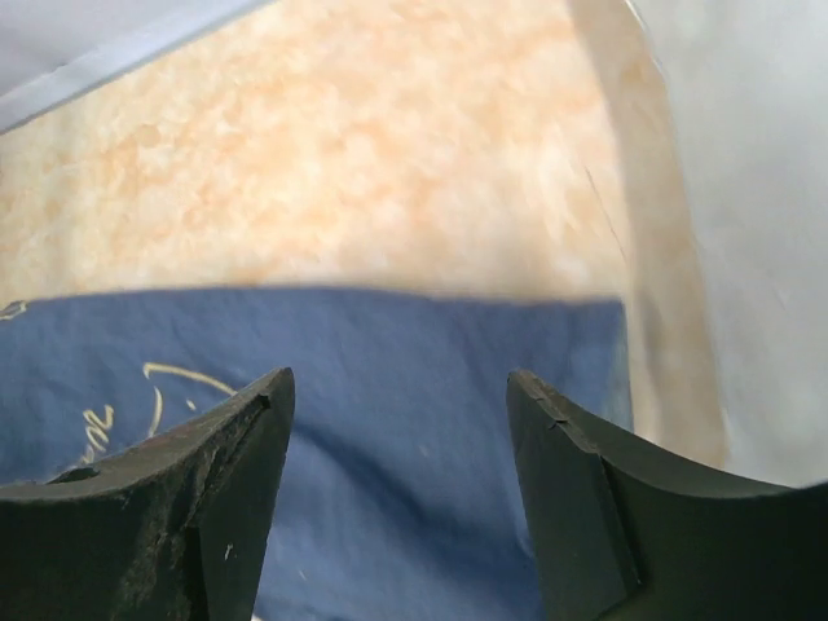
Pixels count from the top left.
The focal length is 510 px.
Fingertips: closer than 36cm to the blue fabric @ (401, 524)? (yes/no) yes
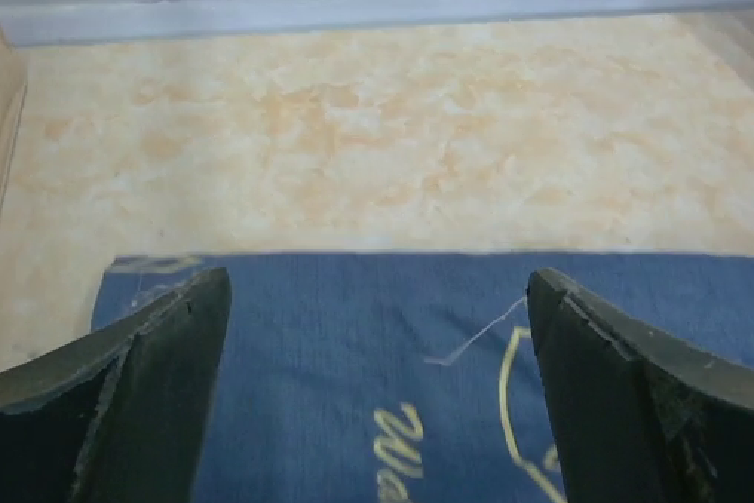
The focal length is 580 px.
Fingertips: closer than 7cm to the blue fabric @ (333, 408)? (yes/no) no
